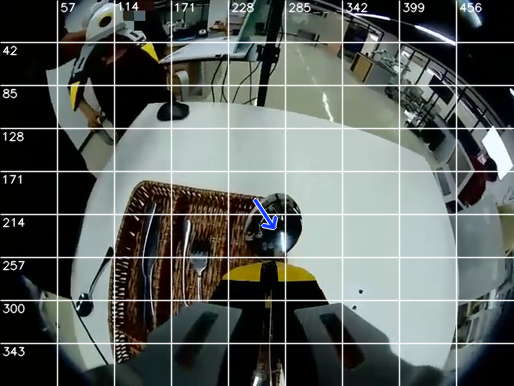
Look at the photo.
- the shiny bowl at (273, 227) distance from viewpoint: 0.125 m
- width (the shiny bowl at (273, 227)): 0.053 m
